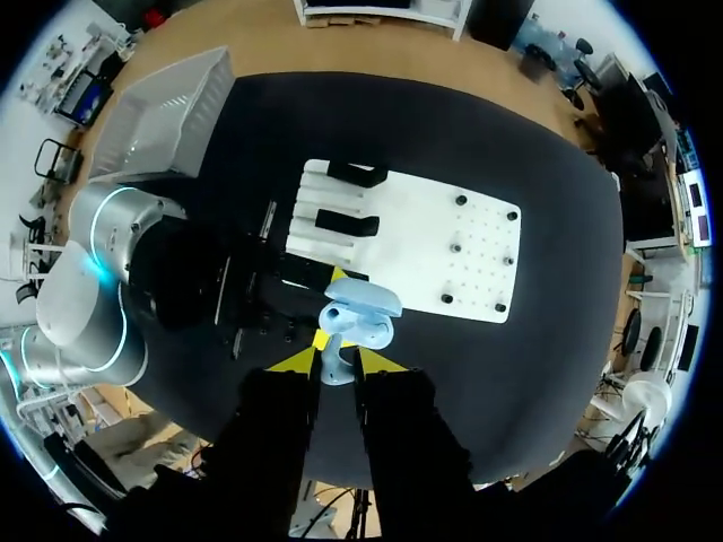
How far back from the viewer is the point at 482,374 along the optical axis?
26.5 centimetres

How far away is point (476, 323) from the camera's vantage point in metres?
0.268

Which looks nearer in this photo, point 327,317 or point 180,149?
point 327,317

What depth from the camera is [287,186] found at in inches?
11.39

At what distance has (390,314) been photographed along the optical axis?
0.492 feet

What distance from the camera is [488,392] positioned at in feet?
0.863

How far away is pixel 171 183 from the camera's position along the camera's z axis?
30.6cm

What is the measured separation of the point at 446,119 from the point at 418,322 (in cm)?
28.5

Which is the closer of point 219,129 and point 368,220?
point 368,220

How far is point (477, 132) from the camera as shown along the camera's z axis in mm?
272

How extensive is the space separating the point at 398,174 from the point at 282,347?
0.854 ft

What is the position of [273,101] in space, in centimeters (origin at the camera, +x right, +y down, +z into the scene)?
(-11.3, -25.4, 29.7)

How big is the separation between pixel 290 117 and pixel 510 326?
1.397 feet

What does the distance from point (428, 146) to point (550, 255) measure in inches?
9.56

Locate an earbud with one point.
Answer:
(332, 367)

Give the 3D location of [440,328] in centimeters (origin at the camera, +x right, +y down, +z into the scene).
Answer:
(11.5, 7.9, 27.1)

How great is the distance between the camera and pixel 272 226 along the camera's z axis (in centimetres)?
28.9
